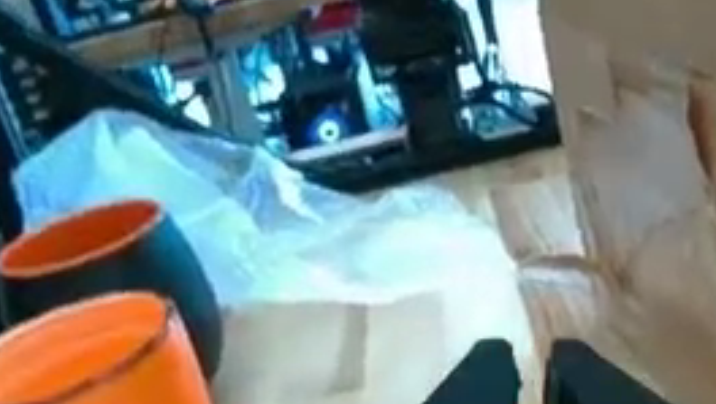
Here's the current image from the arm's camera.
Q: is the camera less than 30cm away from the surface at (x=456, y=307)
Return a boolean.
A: False
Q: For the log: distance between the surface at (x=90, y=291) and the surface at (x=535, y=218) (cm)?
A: 29.6cm
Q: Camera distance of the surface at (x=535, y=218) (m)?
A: 0.581m
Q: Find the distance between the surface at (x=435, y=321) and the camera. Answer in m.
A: 0.505m
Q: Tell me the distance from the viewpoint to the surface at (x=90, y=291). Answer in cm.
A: 40.4cm
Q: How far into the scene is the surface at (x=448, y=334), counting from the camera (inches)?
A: 19.1in
